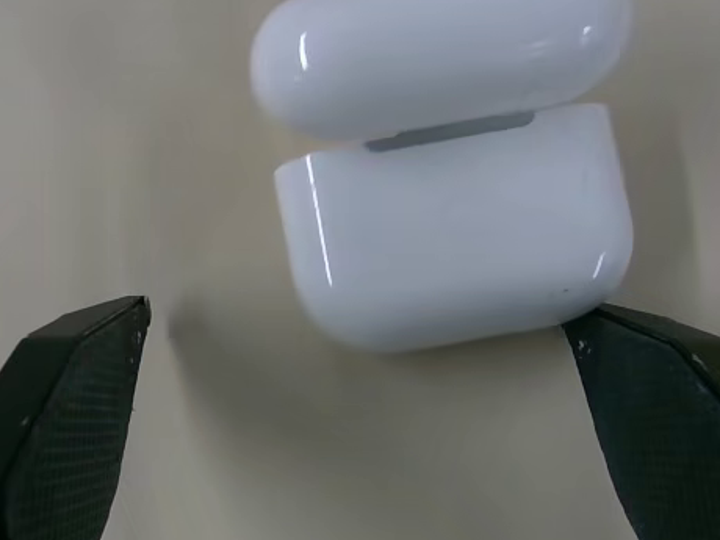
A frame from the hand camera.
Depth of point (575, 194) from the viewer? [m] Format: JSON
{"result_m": 0.086}

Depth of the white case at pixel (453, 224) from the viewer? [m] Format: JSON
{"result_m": 0.086}

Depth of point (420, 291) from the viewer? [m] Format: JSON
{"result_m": 0.085}

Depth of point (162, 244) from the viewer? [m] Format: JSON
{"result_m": 0.109}

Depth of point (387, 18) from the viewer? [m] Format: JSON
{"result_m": 0.075}

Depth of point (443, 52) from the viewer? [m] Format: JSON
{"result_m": 0.075}

